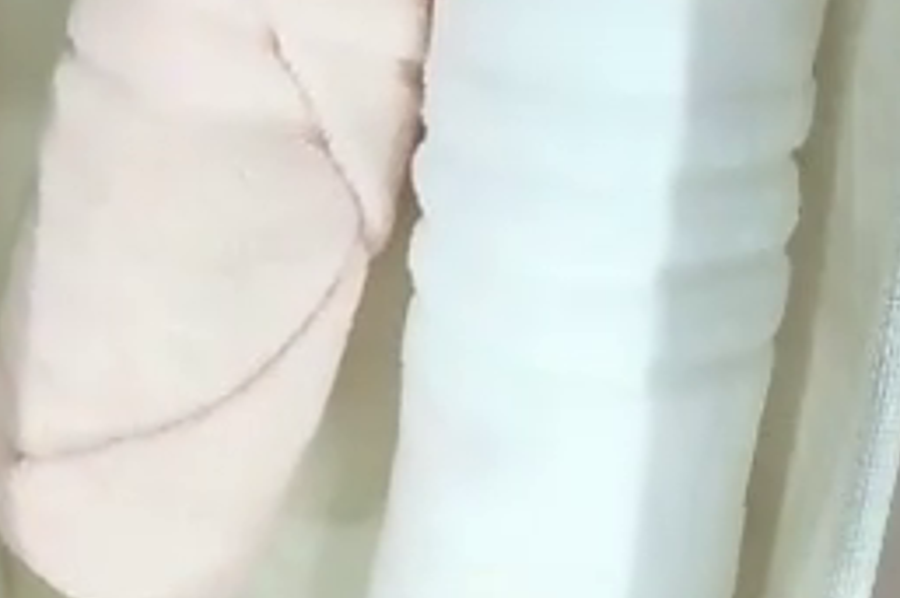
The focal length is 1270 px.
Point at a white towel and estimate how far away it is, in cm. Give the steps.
Location: (590, 354)
Edge pixels: (404, 351), (766, 397)
Span in pixels = sqrt((766 - 404)**2 + (397 - 351)**2) = 365 px
Actual span ~ 7.7 cm
Distance from the camera = focal length * actual span / span in pixels = 1270 * 7.7 / 365 = 26.8 cm
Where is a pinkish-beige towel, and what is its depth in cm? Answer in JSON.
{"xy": [239, 113], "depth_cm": 24.4}
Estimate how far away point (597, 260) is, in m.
0.240
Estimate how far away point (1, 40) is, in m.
0.304
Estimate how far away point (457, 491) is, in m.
0.266
